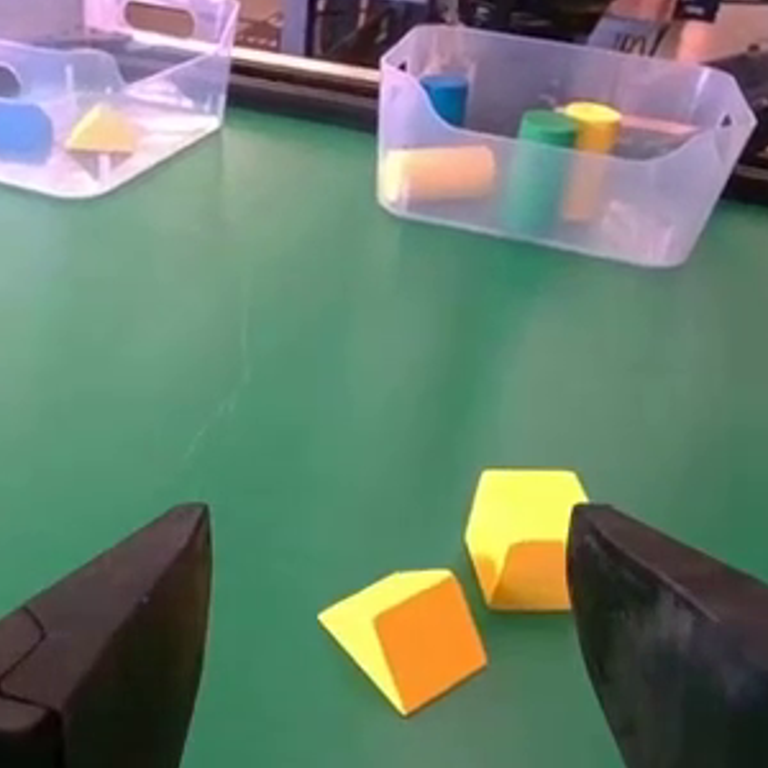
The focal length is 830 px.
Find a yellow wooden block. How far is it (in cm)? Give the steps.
Position in the image: (405, 628)
Edges: (376, 583), (446, 690)
Span in pixels = √((446 - 376)² + (690 - 583)²) = 128 px
Physical span ≈ 3.4 cm
Depth = focal length × physical span / span in pixels = 830 × 3.4 / 128 = 22.0 cm
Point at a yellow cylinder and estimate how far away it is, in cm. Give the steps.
Position in the image: (428, 175)
Edges: (379, 178), (494, 171)
Span in pixels = √((494 - 379)² + (178 - 171)²) = 115 px
Physical span ≈ 6.6 cm
Depth = focal length × physical span / span in pixels = 830 × 6.6 / 115 = 47.6 cm
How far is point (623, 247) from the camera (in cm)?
45.4
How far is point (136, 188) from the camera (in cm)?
49.1
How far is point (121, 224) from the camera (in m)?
0.449
